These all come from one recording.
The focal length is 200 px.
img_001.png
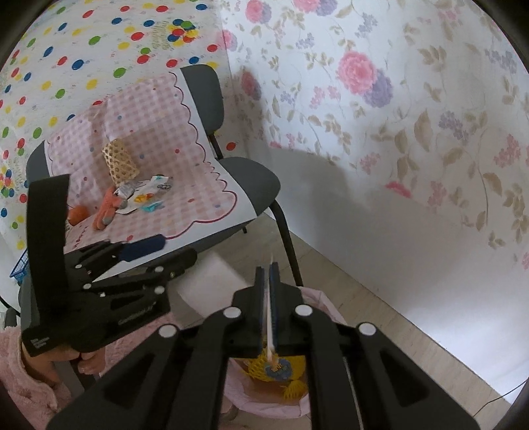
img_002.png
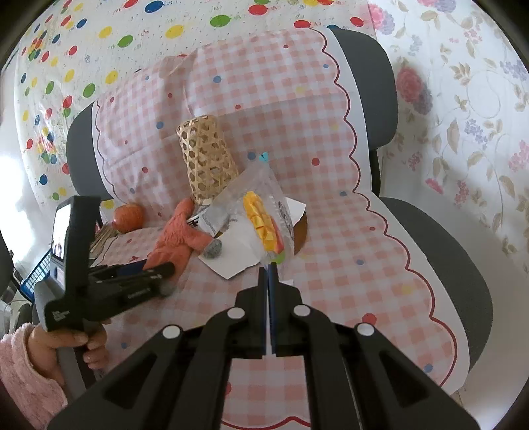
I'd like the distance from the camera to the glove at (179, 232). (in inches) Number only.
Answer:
11.1
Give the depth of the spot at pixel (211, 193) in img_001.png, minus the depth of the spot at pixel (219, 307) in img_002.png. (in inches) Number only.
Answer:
8.0
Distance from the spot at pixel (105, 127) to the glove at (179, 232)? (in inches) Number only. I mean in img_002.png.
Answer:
13.1
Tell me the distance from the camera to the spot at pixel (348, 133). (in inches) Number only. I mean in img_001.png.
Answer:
17.8
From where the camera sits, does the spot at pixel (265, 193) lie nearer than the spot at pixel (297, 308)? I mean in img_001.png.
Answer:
no
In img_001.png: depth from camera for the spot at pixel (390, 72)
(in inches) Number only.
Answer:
10.5
